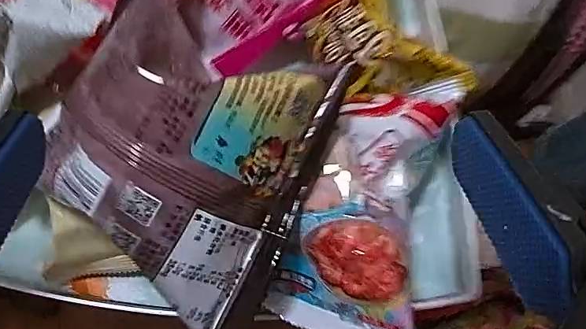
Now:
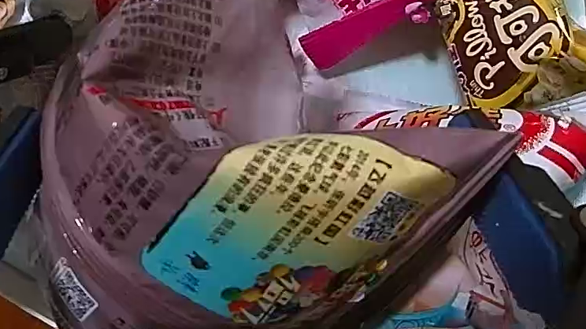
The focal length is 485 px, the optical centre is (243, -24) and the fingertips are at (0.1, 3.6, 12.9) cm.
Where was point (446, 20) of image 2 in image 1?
[312, 38]
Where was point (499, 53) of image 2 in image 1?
[349, 56]
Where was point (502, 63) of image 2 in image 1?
[351, 62]
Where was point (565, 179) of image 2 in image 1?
[423, 136]
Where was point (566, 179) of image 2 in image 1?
[425, 136]
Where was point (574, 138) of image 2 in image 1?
[426, 110]
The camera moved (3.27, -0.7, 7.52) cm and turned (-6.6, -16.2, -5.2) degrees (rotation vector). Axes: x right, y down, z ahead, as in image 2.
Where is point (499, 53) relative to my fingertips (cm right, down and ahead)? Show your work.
Match in image 1: (349, 56)
Lens distortion: too large to triangulate
Depth ≈ 15.1 cm
Right of the camera ≈ 9.0 cm
Down from the camera ≈ 2.7 cm
From the fingertips = (right, down, depth) - fingertips = (9.0, 2.7, 15.1) - (0.1, 3.6, 12.9) = (8.9, -0.9, 2.2) cm
Would the fingertips close on that exact spot? no
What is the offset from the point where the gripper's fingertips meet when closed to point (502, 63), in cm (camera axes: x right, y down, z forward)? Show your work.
Match in image 1: (351, 62)
Lens distortion: too large to triangulate
Depth ≈ 14.9 cm
Right of the camera ≈ 9.0 cm
Down from the camera ≈ 3.0 cm
From the fingertips = (right, down, depth) - fingertips = (9.0, 3.0, 14.9) - (0.1, 3.6, 12.9) = (8.9, -0.6, 2.0) cm
Would the fingertips close on that exact spot? no
